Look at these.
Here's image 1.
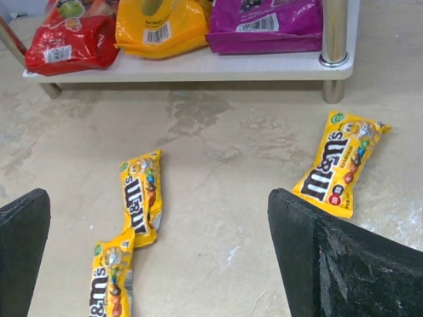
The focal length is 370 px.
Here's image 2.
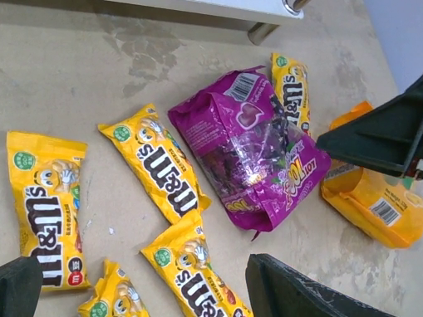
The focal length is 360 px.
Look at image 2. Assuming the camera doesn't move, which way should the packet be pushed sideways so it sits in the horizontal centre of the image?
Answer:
Right.
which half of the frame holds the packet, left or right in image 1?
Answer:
Left.
